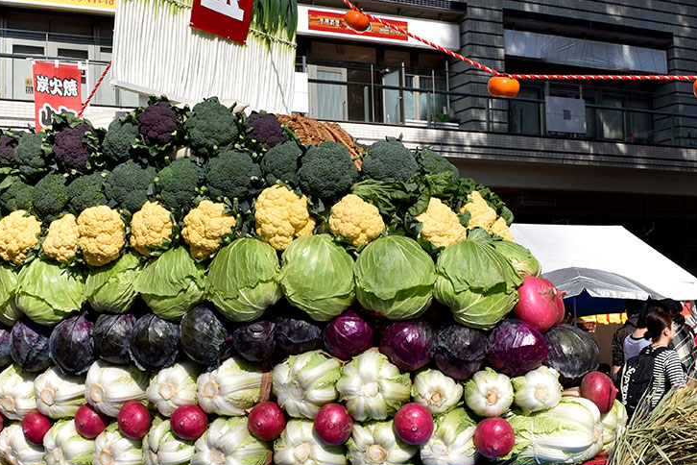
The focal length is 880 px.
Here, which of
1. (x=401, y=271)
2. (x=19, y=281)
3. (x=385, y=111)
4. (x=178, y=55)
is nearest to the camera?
(x=401, y=271)

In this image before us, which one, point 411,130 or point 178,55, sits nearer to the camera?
point 178,55

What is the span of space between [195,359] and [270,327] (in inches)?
14.3

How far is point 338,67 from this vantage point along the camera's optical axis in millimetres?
19768

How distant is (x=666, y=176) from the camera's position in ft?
72.4

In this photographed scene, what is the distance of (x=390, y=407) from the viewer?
3.39m

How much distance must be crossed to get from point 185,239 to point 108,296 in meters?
0.45

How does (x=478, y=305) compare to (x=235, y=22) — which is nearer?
(x=478, y=305)

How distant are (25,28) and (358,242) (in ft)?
49.3

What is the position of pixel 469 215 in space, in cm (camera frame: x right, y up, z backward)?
(52, 7, -390)

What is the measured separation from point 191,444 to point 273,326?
624 millimetres

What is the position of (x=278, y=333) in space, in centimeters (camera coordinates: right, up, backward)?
(-28, -40, -350)

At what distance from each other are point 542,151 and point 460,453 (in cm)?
1687

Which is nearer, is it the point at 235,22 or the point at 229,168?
the point at 229,168

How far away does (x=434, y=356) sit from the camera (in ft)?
11.4

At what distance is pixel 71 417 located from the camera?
3.97 metres

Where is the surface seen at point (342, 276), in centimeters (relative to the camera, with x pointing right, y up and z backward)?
(-3, -17, -339)

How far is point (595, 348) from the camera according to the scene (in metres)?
3.83

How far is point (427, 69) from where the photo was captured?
21105 mm

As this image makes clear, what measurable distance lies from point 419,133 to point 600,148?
4.50 meters

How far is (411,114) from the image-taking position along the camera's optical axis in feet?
61.3

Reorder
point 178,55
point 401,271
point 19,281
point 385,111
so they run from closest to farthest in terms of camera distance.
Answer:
point 401,271, point 19,281, point 178,55, point 385,111

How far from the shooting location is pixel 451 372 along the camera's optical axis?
3.46 metres
